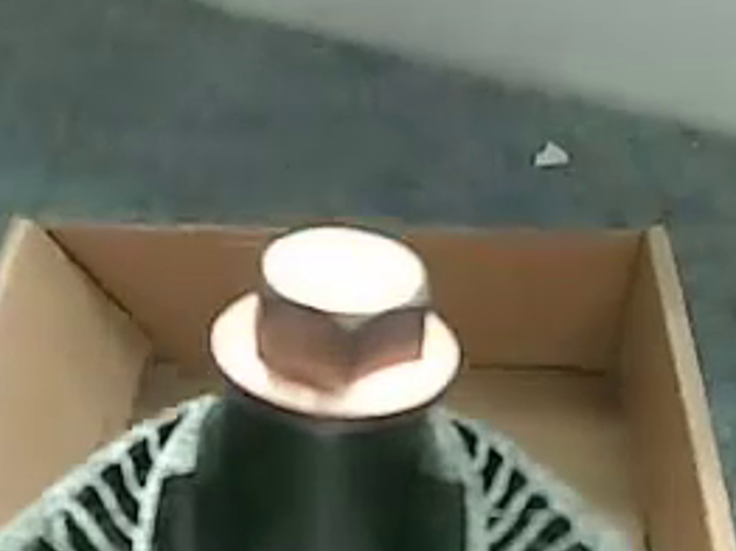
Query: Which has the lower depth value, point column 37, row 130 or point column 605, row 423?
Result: Point column 605, row 423.
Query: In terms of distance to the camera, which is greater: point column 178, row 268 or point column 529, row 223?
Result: Point column 529, row 223 is more distant.
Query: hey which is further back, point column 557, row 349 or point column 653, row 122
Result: Point column 653, row 122 sits farther back.
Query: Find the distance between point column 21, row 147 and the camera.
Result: 40.8 cm.
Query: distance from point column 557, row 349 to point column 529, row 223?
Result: Best guess: 6.3 cm.
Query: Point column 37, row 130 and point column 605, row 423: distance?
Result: Estimated: 21.1 cm.
